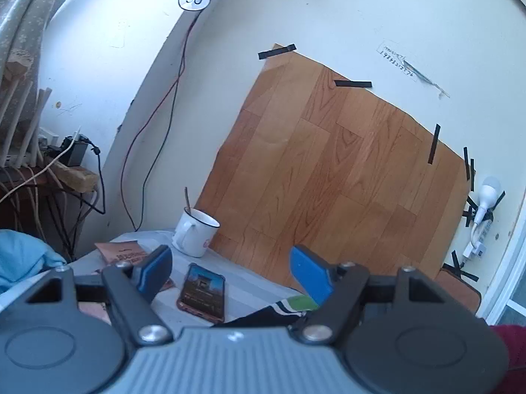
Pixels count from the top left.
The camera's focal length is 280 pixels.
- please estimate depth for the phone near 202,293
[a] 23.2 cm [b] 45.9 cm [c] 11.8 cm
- [b]
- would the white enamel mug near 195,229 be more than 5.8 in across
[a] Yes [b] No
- [b]
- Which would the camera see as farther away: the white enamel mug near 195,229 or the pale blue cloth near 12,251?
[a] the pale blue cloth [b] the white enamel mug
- [b]
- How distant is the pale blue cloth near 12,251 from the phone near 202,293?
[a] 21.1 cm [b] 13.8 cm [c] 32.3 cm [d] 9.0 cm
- [c]
